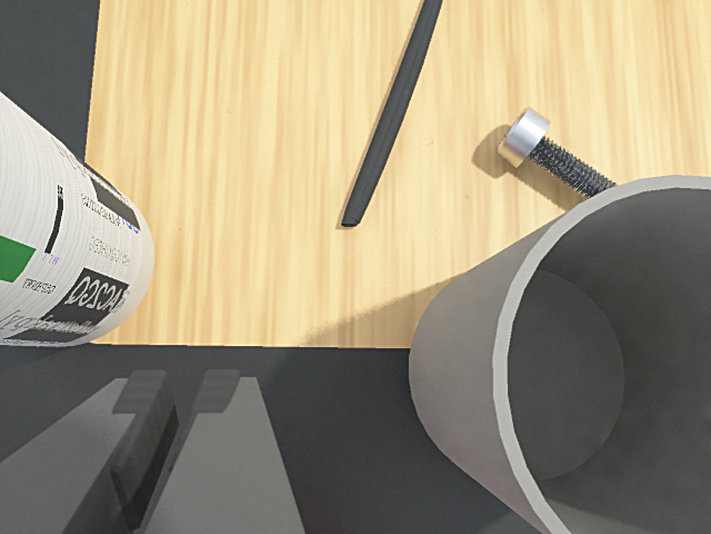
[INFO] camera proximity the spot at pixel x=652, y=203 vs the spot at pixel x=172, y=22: spot at pixel x=652, y=203
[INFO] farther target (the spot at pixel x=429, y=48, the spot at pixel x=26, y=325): spot at pixel x=429, y=48
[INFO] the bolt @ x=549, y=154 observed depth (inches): 8.8
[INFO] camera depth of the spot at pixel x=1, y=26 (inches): 9.3
